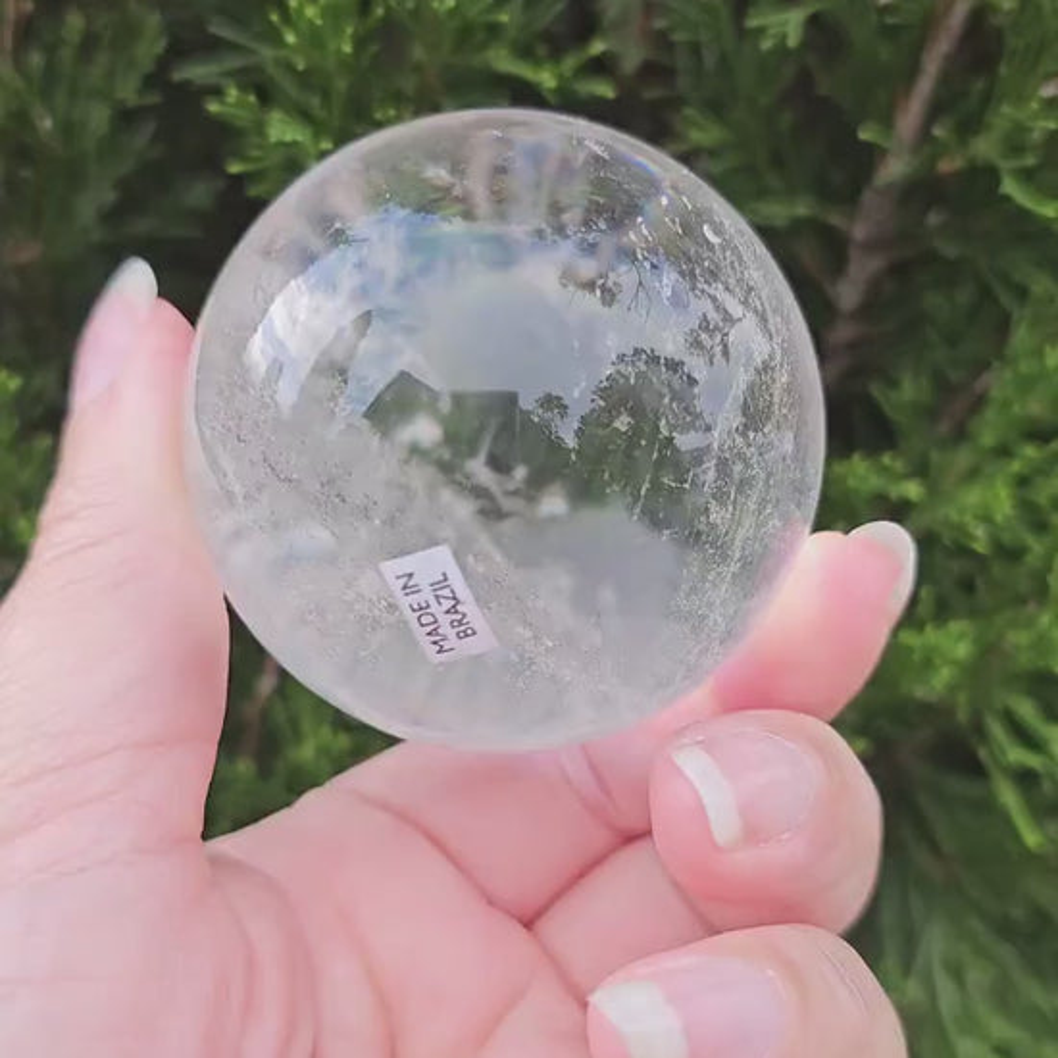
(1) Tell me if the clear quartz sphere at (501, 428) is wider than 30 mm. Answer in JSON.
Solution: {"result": true}
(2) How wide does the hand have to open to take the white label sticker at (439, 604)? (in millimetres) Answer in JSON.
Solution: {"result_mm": 6}
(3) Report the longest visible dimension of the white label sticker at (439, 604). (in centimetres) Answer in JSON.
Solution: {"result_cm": 1.1}
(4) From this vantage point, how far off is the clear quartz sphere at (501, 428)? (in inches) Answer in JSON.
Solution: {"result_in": 8.6}
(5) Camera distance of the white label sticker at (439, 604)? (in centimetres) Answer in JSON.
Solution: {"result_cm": 22.5}
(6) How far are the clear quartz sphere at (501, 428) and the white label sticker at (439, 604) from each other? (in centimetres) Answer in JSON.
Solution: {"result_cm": 1.7}
